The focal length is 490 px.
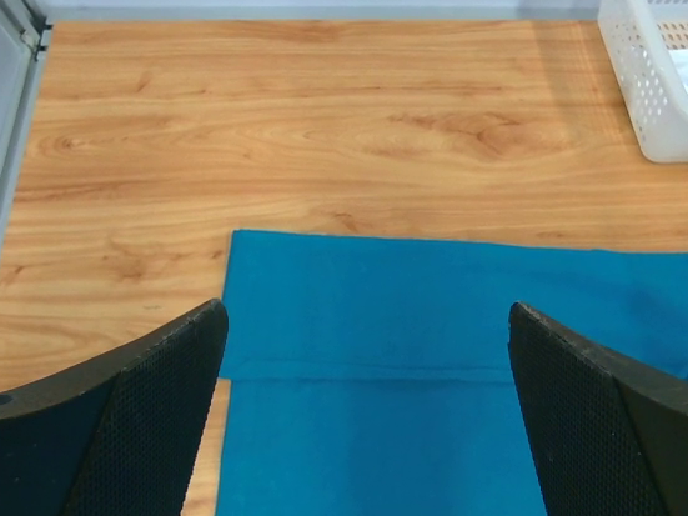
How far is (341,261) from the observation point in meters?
0.410

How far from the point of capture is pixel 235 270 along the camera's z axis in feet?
1.334

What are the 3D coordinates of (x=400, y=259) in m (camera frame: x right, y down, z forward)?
(0.048, 0.001, 0.412)

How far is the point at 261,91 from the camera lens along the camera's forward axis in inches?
18.81

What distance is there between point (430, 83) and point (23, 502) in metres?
0.487

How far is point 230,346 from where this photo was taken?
38.3cm

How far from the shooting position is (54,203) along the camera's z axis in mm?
429

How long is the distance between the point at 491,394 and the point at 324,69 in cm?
34.5

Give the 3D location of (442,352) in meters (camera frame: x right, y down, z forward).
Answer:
(0.078, 0.075, 0.383)

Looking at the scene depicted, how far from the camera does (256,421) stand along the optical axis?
0.364 meters

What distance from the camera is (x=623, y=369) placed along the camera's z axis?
91 mm

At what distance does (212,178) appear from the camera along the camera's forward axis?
1.447 ft

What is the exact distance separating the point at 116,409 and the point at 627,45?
51.9 centimetres

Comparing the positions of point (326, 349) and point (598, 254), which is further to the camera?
point (598, 254)

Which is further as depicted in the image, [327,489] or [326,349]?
[326,349]

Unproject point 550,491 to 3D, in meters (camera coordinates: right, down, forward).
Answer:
(0.049, 0.055, 0.113)

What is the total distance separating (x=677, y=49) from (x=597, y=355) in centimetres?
56.3

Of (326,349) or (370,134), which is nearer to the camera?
(326,349)

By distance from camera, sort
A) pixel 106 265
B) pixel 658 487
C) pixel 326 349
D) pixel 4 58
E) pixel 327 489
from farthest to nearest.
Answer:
pixel 4 58, pixel 106 265, pixel 326 349, pixel 327 489, pixel 658 487

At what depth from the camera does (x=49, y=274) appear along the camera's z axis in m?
0.406

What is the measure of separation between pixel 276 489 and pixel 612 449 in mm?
309

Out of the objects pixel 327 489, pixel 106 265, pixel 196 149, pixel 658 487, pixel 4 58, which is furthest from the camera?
pixel 4 58

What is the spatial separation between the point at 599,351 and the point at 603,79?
0.494 m
